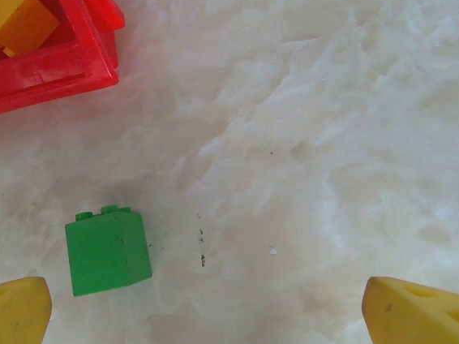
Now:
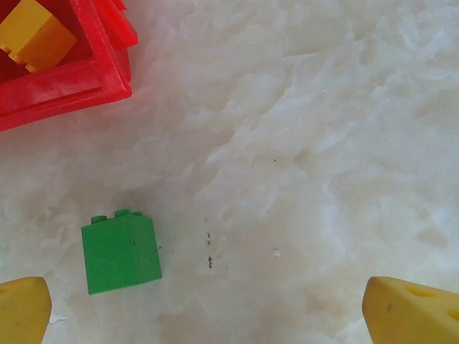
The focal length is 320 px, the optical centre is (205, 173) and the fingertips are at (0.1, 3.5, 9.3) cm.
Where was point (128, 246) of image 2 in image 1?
[116, 245]
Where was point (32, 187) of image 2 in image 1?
[13, 180]
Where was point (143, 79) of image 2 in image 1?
[132, 65]
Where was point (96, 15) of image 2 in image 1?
out of view
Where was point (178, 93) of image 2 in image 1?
[169, 81]
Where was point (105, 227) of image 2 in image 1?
[91, 224]
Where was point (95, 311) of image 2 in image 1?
[81, 312]
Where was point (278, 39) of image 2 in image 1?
[275, 23]
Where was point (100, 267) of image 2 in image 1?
[86, 266]
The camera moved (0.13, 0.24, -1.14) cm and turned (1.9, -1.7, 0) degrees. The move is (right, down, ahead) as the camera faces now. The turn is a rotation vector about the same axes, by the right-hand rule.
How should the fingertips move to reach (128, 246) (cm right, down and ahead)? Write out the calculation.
Same point in image 1: (116, 245)
Lens distortion: small
With the camera's turn undone = (116, 245) rotated by (-1.9, 1.7, 0) degrees = (125, 256)
Shift in y = 256 - 246 = 10 px
Pixels from centre = 256 - 173 = 83 px
Depth = (focal length * move down - pixels from centre * move ahead) / shift = (320 * 0.24 - 83 * (-1.14)) / 10 = (76.8 - (-94.62)) / 10 = 171.42 / 10 = 17.1 cm
Right of the camera = (x - centre x) * depth / focal length = (128 - 205) * 17.1 / 320 = -4.1 cm
Down from the camera = (y - centre y) * depth / focal length = (246 - 173) * 17.1 / 320 = 3.9 cm
From the fingertips = (right, down, depth) - fingertips = (-4.1, 3.9, 17.1) - (0.1, 3.5, 9.3) = (-4.2, 0.4, 7.8) cm
Is that point where the fingertips would close? no
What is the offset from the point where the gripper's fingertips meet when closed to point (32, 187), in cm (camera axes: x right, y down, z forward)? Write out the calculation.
Same point in image 1: (13, 180)
Lens distortion: small
With the camera's turn undone = (13, 180) rotated by (-1.9, 1.7, 0) degrees = (25, 190)
Shift in x = 25 - 32 = -7 px, too small to triangulate
Depth by eye ≈ 23.7 cm
Right of the camera = (x - centre x) * depth / focal length = (32 - 205) * 23.7 / 320 = -12.8 cm
Down from the camera = (y - centre y) * depth / focal length = (187 - 173) * 23.7 / 320 = 1.0 cm
From the fingertips = (right, down, depth) - fingertips = (-12.8, 1.0, 23.7) - (0.1, 3.5, 9.3) = (-12.9, -2.5, 14.4) cm
Is that point where the fingertips would close? no
